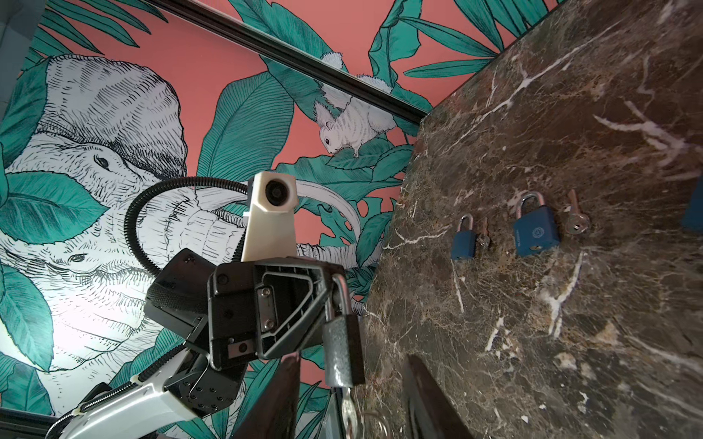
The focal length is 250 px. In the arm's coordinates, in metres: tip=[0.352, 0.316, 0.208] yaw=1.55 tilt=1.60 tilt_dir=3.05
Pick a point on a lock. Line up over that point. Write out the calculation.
Lock: pixel (342, 349)
Going straight down, the gripper lands: below the image
Error right in the image ≈ -0.008 m
Error up in the image ≈ 0.017 m
Image right, in the arm's axes = (cos(yaw), sin(yaw)) = (cos(1.55), sin(1.55)) = (0.021, 1.000)
Image up, in the arm's axes = (-sin(yaw), cos(yaw)) = (-1.000, 0.021)
Move = error right × image right + error up × image up = -0.008 × (0.021, 1.000) + 0.017 × (-1.000, 0.021) = (-0.017, -0.008) m
Goal = tip + move = (0.352, 0.316) + (-0.017, -0.008) = (0.335, 0.308) m
Distance to move = √((-0.017)² + (-0.008)²) = 0.019 m
Lined up before moving (within 0.02 m)? 0.019 < 0.02, so yes
